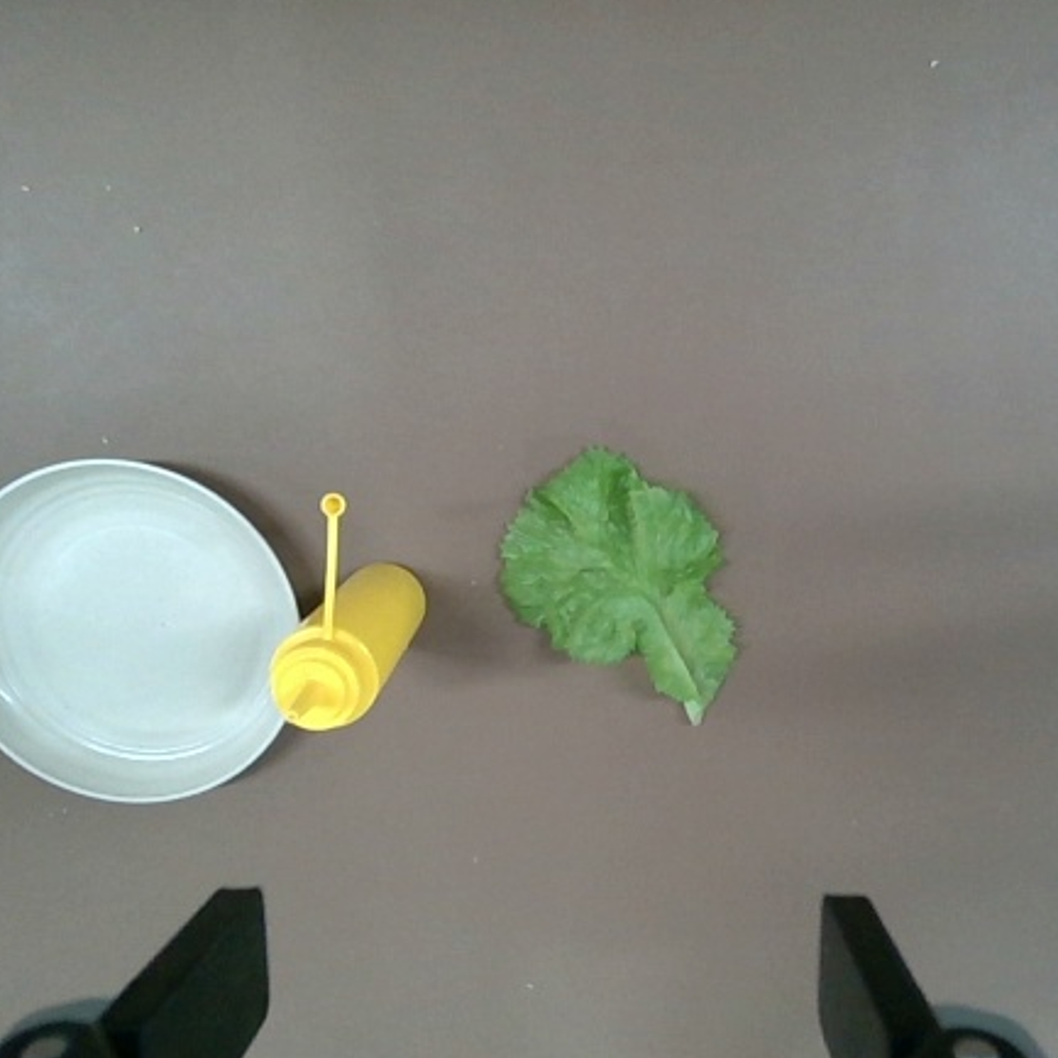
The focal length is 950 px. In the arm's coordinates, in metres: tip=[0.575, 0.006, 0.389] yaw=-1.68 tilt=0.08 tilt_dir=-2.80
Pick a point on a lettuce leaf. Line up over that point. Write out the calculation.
Lettuce leaf: pixel (624, 577)
Where the gripper would land: (565, 554)
Error right in the picture ≈ 0.034 m
Error up in the picture ≈ -0.014 m
Picture right, in the arm's axes = (cos(yaw), sin(yaw)) = (cos(-1.68), sin(-1.68)) = (-0.109, -0.994)
Picture up, in the arm's axes = (-sin(yaw), cos(yaw)) = (0.994, -0.109)
Move = error right · picture right + error up · picture up = 0.034 · (-0.109, -0.994) + (-0.014) · (0.994, -0.109) = (-0.018, -0.032) m
New position = tip + move = (0.575, 0.006) + (-0.018, -0.032) = (0.557, -0.026) m
Length of the move = √((-0.018)² + (-0.032)²) = 0.037 m
Already lined up (within 0.02 m)? 0.037 ≥ 0.02, so no
